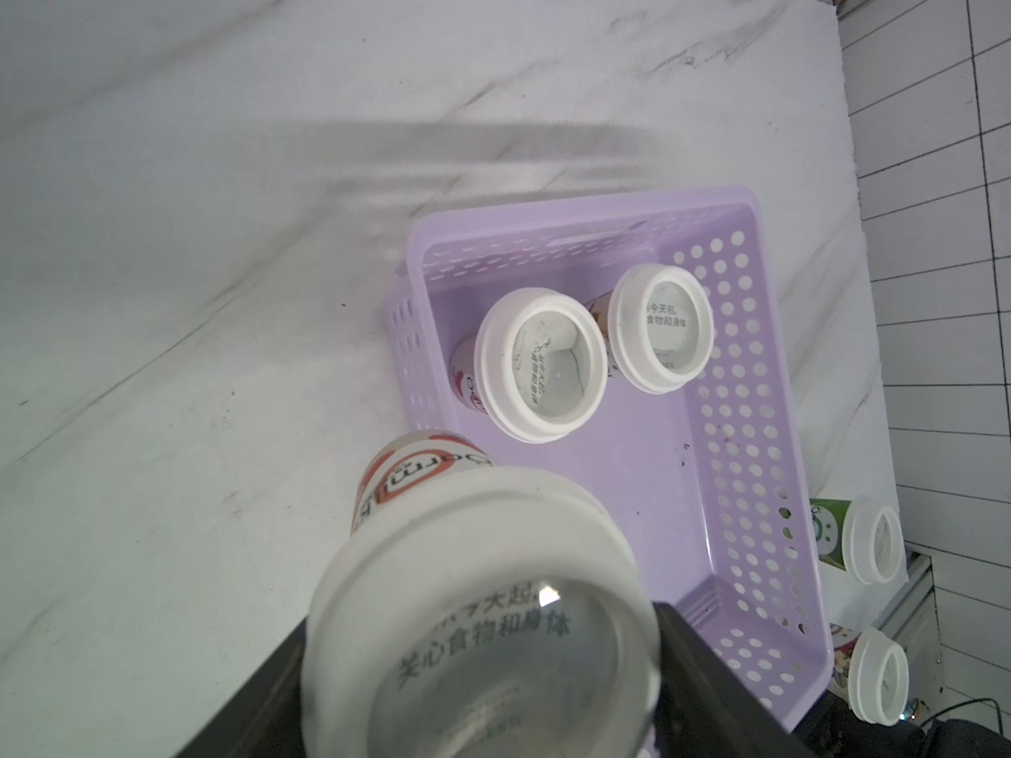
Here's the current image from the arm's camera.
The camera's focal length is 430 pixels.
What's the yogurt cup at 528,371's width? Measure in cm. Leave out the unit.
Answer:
6.9
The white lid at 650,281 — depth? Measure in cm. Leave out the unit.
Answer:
22.7
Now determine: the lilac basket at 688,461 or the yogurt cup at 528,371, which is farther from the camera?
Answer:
lilac basket
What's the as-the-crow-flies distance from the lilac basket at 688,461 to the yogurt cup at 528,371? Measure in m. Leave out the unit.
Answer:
0.230
